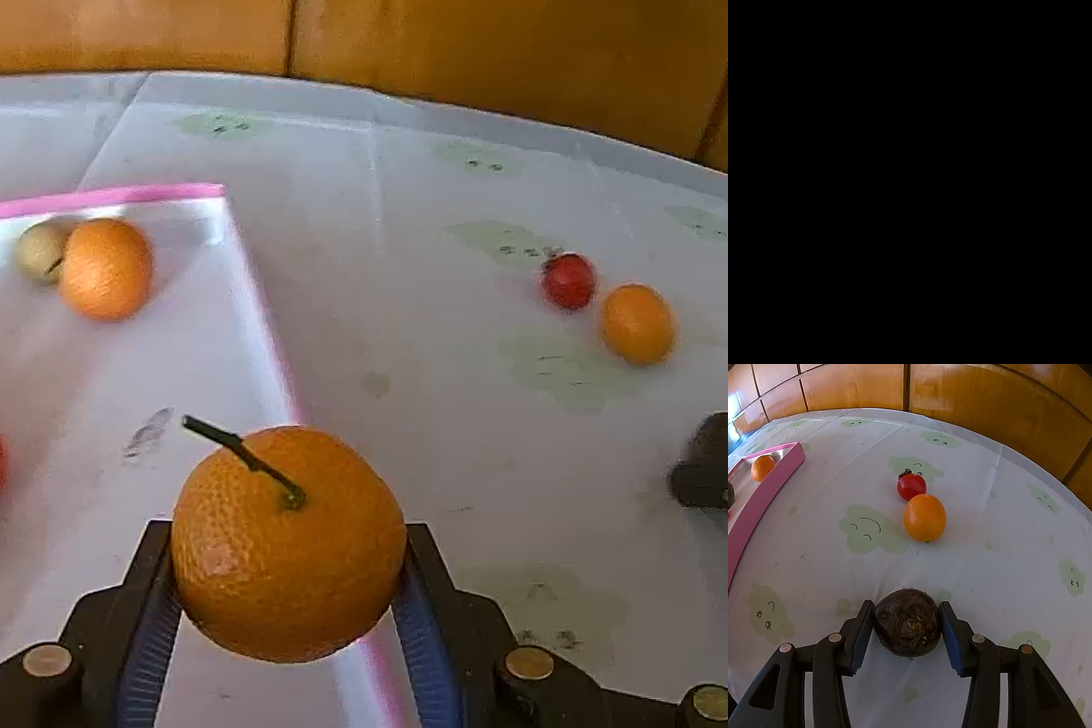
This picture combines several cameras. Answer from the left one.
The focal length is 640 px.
the stemmed orange at pixel column 286, row 541, width 4.0 cm
